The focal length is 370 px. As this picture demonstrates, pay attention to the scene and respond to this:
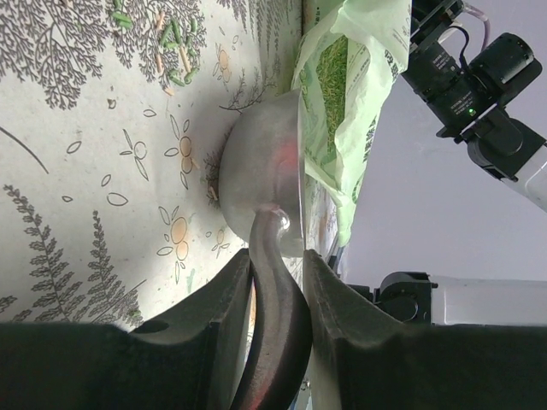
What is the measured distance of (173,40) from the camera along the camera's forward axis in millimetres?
148

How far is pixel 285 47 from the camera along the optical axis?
30.6 centimetres

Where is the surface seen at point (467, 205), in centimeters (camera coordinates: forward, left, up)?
(74.1, -40.1, -0.1)

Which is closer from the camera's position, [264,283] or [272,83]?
[264,283]

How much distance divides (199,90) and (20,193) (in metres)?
0.099

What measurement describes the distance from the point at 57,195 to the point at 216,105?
4.15 inches

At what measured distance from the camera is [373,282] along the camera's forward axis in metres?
0.838

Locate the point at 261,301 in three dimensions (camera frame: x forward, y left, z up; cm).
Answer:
(11.0, 0.4, -2.9)

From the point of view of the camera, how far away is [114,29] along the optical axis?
0.117 meters

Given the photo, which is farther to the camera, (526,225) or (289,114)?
(526,225)

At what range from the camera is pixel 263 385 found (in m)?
0.087

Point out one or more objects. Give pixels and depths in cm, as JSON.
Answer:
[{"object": "bag", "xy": [347, 94], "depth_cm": 25.1}, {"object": "scoop bowl", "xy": [262, 180], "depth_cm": 16.6}]

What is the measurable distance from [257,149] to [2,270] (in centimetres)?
10.9

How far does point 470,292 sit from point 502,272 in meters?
0.377

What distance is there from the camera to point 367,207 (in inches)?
31.47

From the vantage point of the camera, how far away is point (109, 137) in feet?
0.385

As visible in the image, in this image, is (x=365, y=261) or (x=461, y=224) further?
(x=365, y=261)

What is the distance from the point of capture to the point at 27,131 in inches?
3.57
